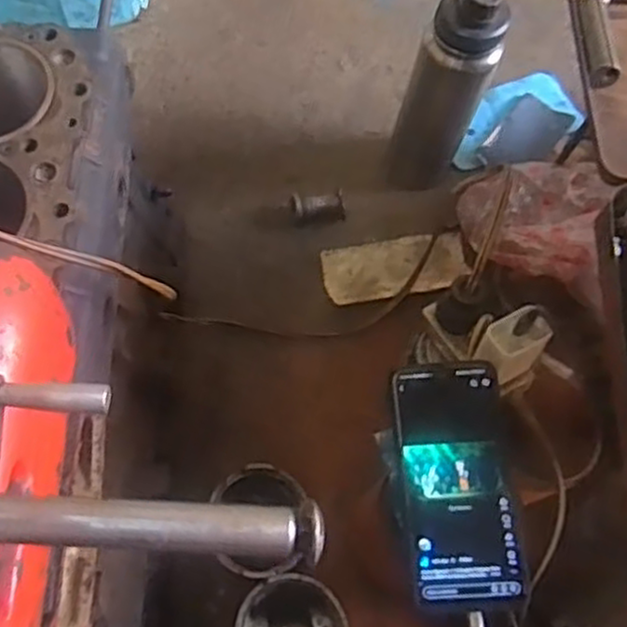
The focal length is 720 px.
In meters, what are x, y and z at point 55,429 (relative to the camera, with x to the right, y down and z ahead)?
(-0.147, 0.066, 0.401)

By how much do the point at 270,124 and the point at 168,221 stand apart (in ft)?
0.69

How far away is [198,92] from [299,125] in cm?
13.9

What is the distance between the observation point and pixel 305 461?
0.73 m

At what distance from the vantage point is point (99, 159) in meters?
0.52

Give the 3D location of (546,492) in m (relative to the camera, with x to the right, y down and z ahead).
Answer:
(0.187, 0.144, 0.612)

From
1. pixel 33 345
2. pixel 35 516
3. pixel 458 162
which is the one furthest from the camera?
pixel 458 162

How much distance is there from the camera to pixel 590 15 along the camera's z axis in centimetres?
51.6

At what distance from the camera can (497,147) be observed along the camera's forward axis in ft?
2.99

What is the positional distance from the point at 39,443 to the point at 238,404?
1.212 feet

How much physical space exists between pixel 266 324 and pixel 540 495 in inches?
13.18

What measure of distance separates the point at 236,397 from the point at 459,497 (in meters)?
0.29

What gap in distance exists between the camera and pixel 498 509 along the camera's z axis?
52.5 cm

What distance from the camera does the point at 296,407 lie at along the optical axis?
760mm

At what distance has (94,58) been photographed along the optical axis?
0.55 m

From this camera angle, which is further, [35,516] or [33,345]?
[33,345]

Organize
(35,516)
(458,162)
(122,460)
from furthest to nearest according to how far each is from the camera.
(458,162) → (122,460) → (35,516)

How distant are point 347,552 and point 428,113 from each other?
1.500 feet

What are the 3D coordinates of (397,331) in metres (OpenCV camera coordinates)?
(0.091, 0.019, 0.819)

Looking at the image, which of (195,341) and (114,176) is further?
(195,341)

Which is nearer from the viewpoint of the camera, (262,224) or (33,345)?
(33,345)

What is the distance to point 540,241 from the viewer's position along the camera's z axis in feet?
2.41

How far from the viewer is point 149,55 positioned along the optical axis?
0.93 m
